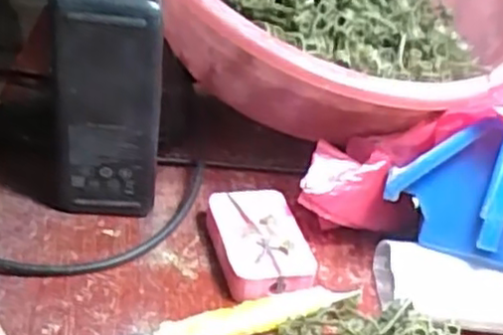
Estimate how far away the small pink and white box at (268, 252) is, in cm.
39.9
